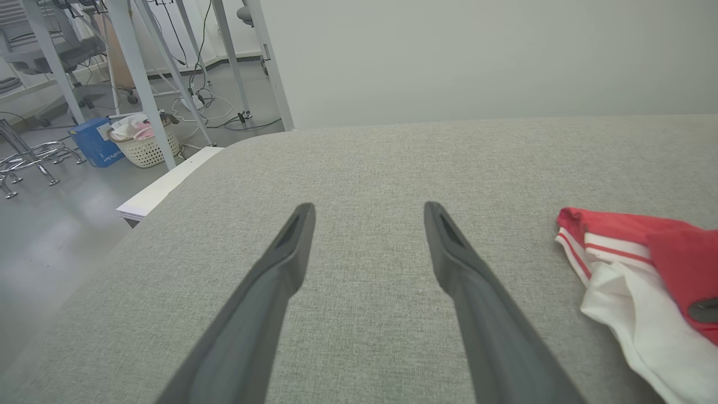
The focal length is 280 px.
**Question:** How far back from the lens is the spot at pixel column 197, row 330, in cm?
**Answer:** 19.8 centimeters

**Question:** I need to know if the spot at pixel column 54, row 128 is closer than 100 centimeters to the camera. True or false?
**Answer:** False

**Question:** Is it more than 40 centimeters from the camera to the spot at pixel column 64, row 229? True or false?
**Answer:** True

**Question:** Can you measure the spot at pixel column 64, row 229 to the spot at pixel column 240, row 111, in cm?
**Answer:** 103.2 centimeters

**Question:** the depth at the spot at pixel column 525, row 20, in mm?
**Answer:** 502 millimeters

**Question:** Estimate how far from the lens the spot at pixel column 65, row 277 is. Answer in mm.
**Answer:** 830 millimeters

